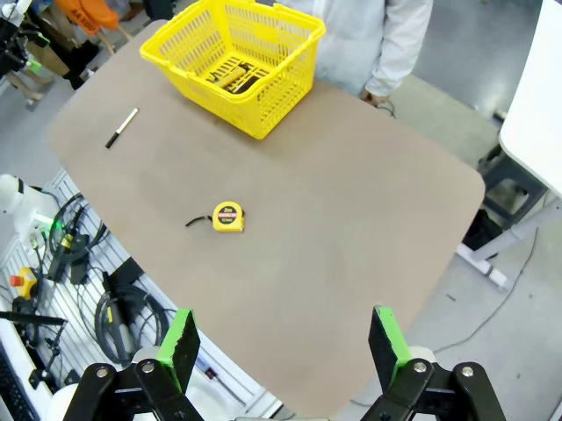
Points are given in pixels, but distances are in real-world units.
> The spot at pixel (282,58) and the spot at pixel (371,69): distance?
My estimate is 11.9 inches.
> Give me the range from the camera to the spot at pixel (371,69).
The spot at pixel (371,69) sits about 33.0 inches away.
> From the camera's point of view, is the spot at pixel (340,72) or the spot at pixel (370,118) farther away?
That would be the spot at pixel (340,72).
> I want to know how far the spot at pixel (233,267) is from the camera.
Approximately 23.5 inches.
